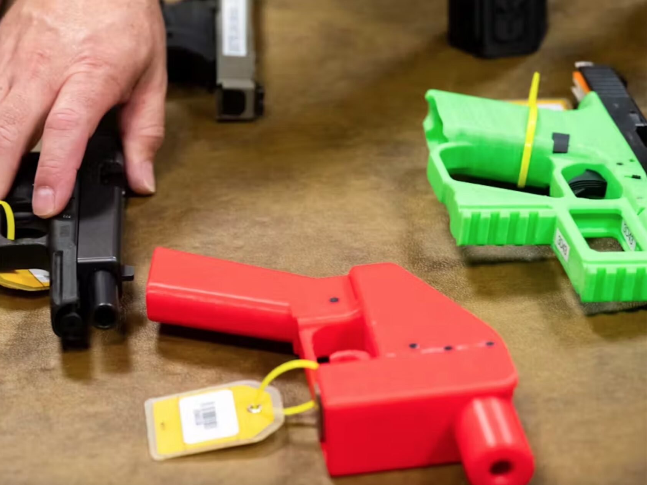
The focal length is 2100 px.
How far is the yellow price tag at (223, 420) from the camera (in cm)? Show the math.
Endpoints: (147, 430), (283, 404)
True size ~ 5.9 cm
Apparent size = sqrt((283 - 147)**2 + (430 - 404)**2) = 138 px
Depth = focal length * true size / apparent size = 2100 * 5.9 / 138 = 89.8 cm
